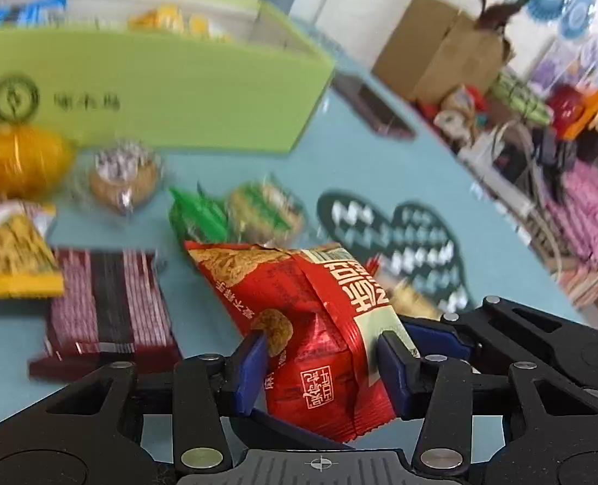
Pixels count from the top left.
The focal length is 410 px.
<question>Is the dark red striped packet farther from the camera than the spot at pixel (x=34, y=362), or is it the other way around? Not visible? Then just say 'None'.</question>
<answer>The dark red striped packet</answer>
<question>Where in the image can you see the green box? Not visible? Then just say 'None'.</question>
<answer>(x=127, y=84)</answer>
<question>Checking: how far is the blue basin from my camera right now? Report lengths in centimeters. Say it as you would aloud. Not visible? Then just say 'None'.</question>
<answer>None</answer>
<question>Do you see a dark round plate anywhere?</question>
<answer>No</answer>
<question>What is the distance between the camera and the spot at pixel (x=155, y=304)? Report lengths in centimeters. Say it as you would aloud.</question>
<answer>Seventeen centimetres</answer>
